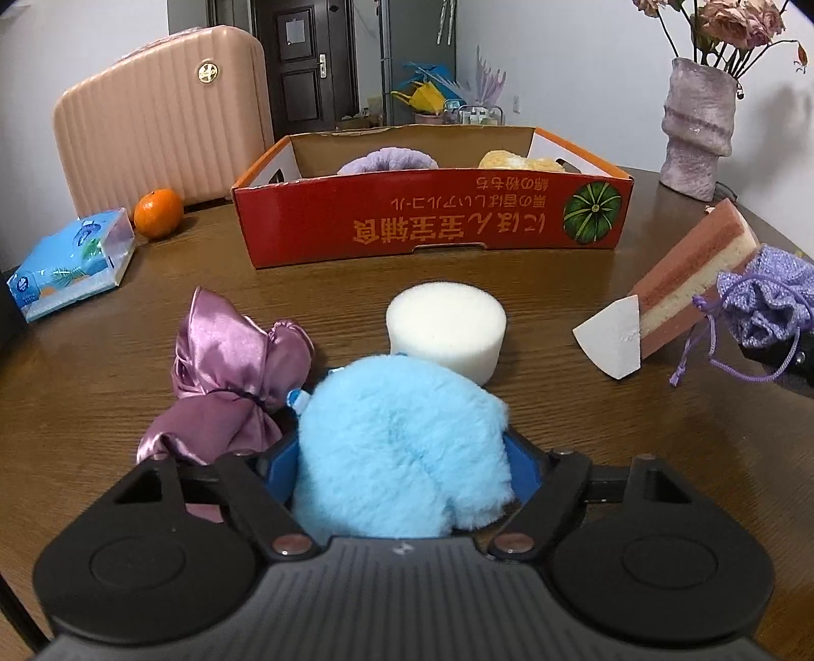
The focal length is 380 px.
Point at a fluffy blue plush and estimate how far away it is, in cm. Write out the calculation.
Position in the image: (402, 453)
Edge pixels: (299, 451), (502, 441)
Size in the image = sqrt((502 - 299)^2 + (451 - 441)^2) = 203 px
Actual size: about 7.1 cm
Distance from the camera = focal length * actual size / size in the image = 380 * 7.1 / 203 = 13.3 cm
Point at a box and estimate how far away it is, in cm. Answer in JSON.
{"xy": [298, 212], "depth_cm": 26.0}
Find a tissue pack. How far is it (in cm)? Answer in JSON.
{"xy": [83, 260], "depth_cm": 25.3}
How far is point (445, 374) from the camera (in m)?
0.145
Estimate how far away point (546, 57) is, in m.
1.157
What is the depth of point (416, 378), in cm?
14.0
